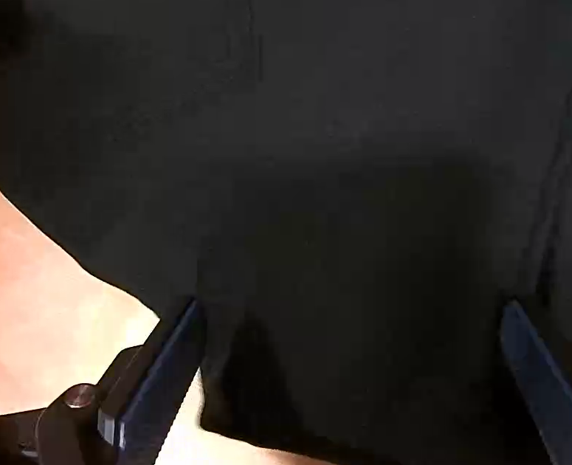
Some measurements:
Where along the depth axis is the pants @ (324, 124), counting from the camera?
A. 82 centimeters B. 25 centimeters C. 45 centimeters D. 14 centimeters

D. 14 centimeters

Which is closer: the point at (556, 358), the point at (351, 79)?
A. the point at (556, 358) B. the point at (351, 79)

A. the point at (556, 358)

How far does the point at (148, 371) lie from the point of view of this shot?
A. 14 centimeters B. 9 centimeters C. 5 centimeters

B. 9 centimeters

